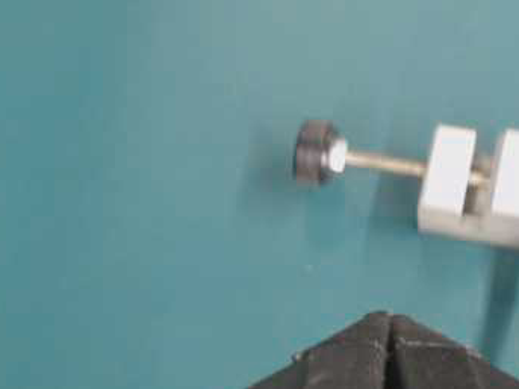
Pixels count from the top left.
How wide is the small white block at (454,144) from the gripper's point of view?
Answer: 1.2 cm.
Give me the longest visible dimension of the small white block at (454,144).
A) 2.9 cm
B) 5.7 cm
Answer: A
